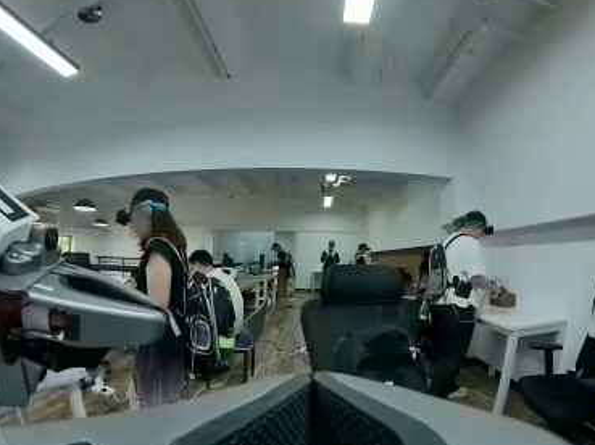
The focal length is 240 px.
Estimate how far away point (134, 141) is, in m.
2.593
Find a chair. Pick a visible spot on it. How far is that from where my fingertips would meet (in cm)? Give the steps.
Where the fingertips would meet: at (295, 370), depth ≈ 10.7 cm
Chair: at (361, 302), depth ≈ 103.2 cm
Ahead = object depth − fingertip depth = 103.2 − 10.7 = 92.5 cm
Right of the fingertips ≈ 22.8 cm
Down from the fingertips ≈ 14.6 cm
Total distance = √(ahead² + right² + down²) = √(92.5² + 22.8² + 14.6²) = 96.4 cm
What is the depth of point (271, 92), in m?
2.559
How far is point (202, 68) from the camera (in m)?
2.537
